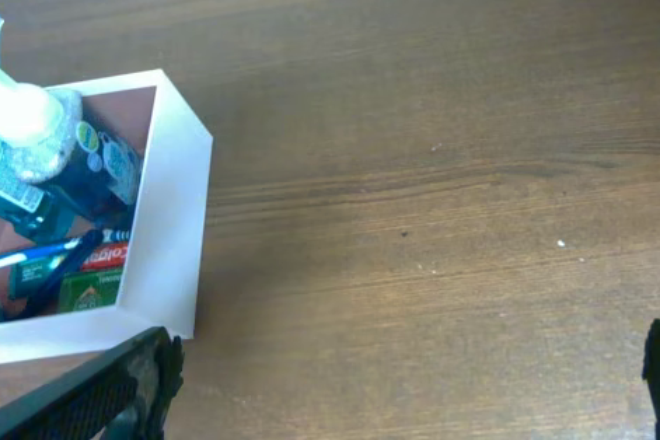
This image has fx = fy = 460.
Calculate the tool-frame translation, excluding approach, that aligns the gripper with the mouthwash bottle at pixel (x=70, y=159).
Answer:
9.1 in left, then 1.8 in down
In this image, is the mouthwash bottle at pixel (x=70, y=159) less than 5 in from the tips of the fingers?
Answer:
no
